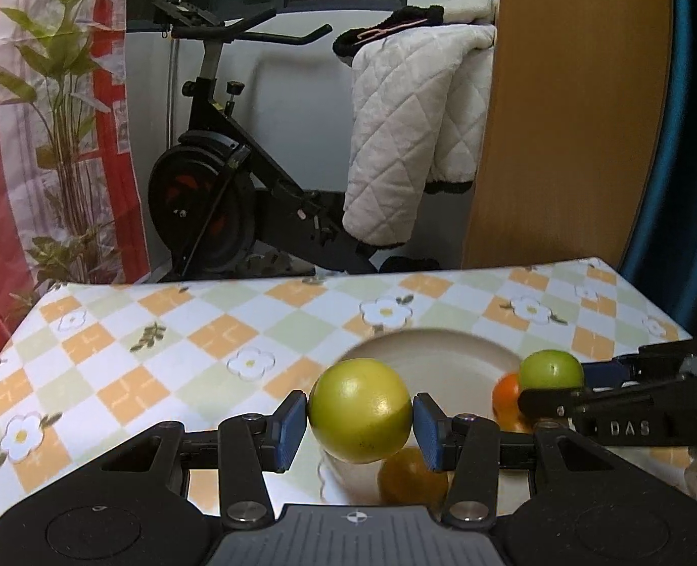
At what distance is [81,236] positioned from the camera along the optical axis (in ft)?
2.552

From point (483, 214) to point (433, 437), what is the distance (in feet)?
1.986

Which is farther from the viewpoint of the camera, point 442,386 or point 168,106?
point 168,106

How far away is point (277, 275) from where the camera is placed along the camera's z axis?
140.1cm

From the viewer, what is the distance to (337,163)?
1.316 metres

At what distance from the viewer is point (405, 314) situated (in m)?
0.412

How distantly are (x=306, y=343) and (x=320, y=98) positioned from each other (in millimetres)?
1109

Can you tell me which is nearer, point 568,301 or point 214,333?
point 214,333

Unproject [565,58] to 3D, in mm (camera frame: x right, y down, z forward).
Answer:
(346, -375, 459)

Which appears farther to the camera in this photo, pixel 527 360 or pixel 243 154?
pixel 243 154

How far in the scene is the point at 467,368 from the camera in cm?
32.5

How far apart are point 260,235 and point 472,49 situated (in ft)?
2.897

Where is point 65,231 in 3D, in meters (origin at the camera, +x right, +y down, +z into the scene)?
(-0.690, -0.140, 0.726)

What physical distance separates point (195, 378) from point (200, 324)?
0.083 m

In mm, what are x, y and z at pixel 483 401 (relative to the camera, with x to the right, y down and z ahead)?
(115, 100, 295)

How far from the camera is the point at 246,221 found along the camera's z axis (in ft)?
3.868

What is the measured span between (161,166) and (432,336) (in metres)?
1.189

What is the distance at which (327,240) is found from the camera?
3.702 feet

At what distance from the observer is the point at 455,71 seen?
664 mm

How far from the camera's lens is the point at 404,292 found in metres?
0.452

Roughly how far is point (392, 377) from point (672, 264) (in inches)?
25.71

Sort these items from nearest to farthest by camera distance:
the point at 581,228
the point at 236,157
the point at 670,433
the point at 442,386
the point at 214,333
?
the point at 670,433, the point at 442,386, the point at 214,333, the point at 581,228, the point at 236,157

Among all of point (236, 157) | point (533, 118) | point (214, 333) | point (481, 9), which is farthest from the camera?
point (236, 157)
